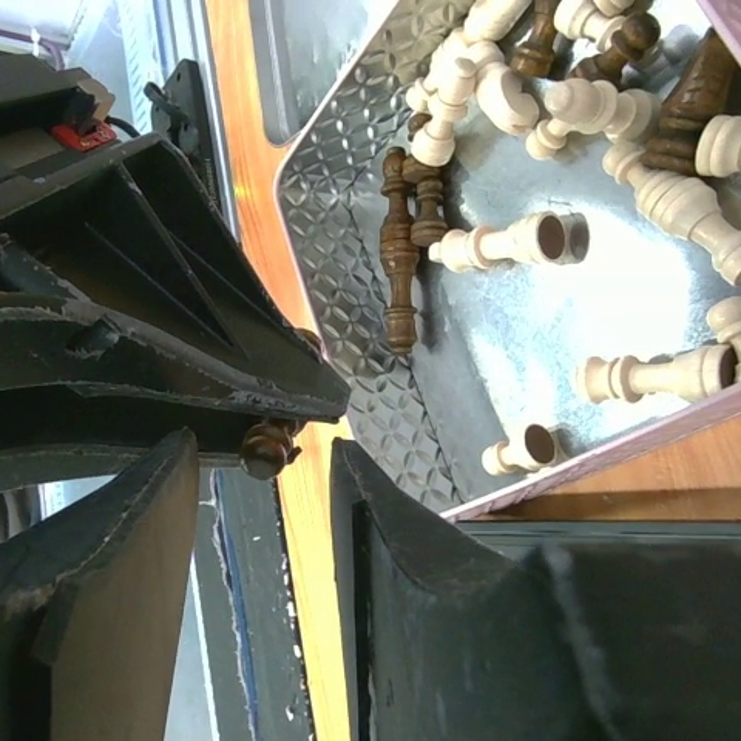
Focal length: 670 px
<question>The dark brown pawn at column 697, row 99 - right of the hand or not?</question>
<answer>yes</answer>
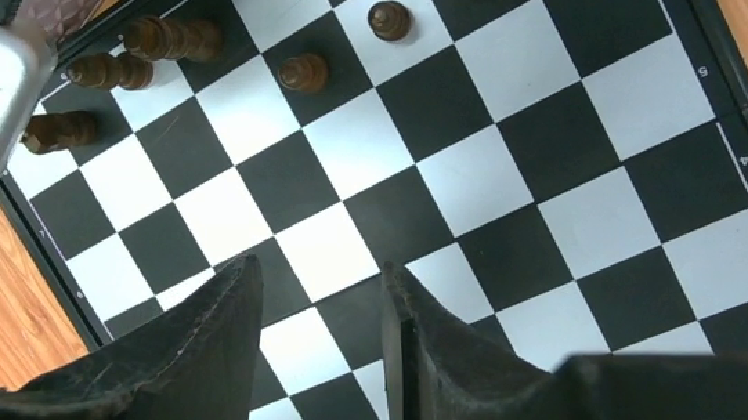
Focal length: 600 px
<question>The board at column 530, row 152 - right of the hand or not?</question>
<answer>yes</answer>
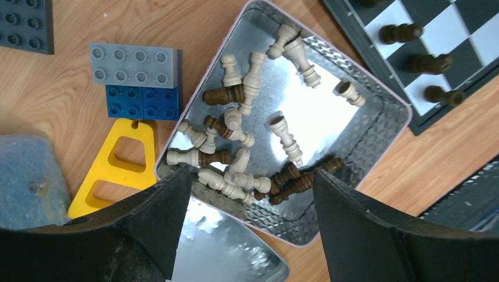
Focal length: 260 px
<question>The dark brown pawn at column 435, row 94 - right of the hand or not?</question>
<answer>yes</answer>
